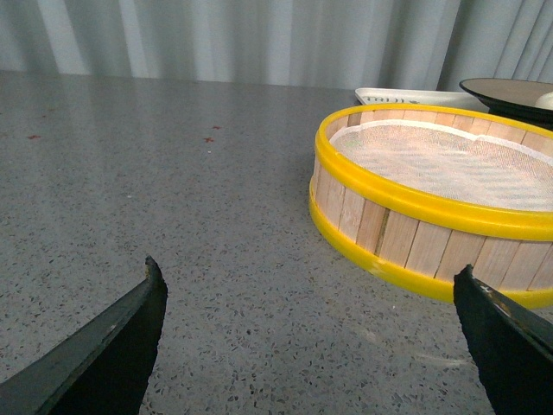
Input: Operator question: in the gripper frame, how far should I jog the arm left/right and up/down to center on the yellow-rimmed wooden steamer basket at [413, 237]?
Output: 7.2 cm right; 4.4 cm down.
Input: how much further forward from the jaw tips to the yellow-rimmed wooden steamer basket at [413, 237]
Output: ~9.0 cm.
